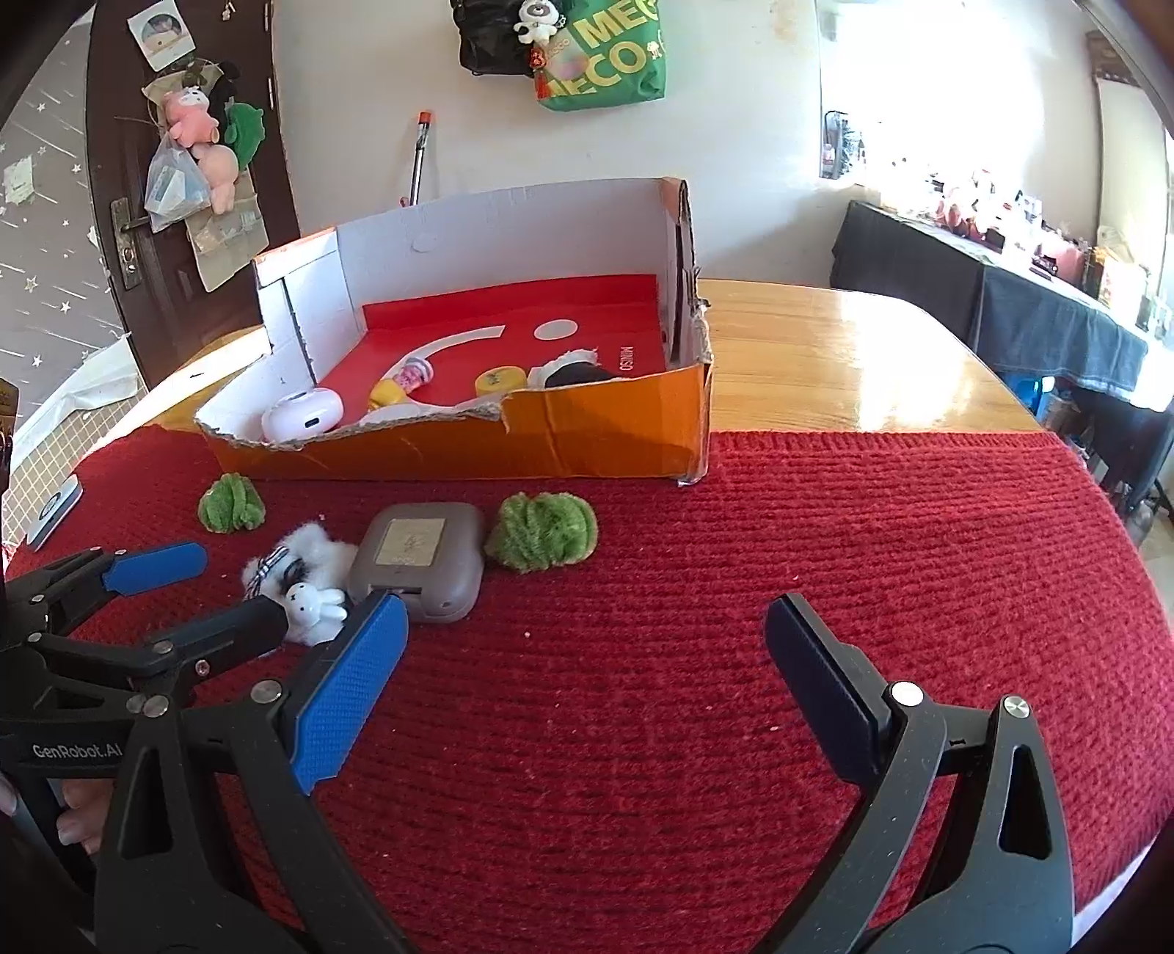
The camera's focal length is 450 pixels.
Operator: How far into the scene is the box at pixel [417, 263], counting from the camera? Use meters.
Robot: The camera is 0.315 meters from the box at pixel [417, 263].
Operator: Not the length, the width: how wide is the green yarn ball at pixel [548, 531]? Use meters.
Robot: Looks like 0.026 meters.
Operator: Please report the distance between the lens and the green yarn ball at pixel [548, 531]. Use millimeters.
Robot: 148 millimeters, roughly.
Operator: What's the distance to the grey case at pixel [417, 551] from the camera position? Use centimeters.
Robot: The depth is 15.0 centimeters.
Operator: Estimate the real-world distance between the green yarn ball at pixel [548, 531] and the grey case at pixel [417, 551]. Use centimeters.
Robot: It comes to 4.7 centimeters.
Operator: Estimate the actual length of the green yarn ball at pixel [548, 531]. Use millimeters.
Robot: Approximately 37 millimeters.
